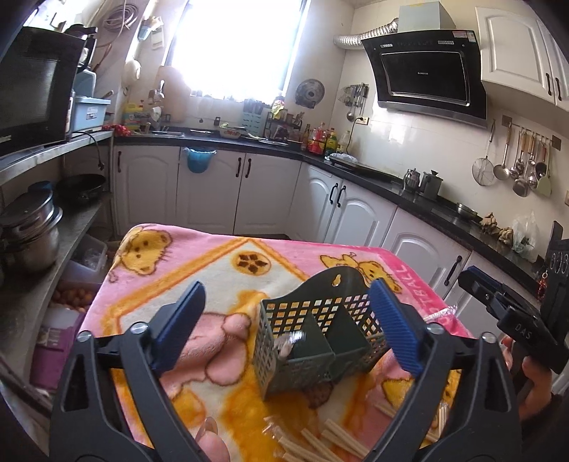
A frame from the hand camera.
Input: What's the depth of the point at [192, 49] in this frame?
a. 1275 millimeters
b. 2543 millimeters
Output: a
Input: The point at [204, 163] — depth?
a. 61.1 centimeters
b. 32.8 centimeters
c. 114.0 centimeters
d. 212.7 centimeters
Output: c
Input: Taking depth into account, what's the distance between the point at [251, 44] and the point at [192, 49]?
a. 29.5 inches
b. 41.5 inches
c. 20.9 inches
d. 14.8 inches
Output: c
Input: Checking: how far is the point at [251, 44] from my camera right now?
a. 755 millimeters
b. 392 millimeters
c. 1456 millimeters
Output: c
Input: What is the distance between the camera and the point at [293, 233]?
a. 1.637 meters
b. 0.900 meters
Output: a
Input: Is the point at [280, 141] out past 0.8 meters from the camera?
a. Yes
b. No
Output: a
